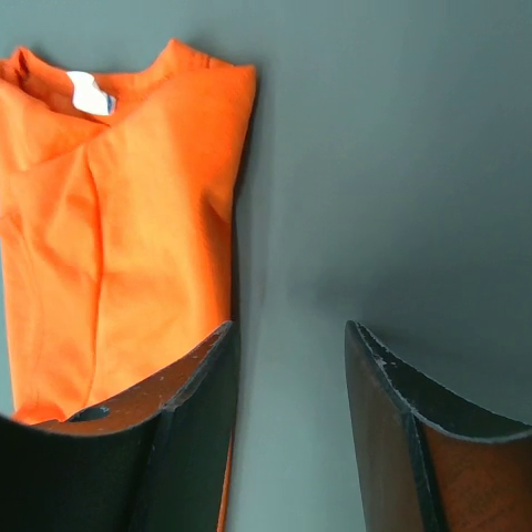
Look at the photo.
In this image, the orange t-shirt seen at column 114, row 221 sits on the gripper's left.
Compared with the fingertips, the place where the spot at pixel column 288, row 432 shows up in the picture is lower.
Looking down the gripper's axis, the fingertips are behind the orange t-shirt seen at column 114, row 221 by 6.3 cm.
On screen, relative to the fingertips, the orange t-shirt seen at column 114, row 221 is higher.
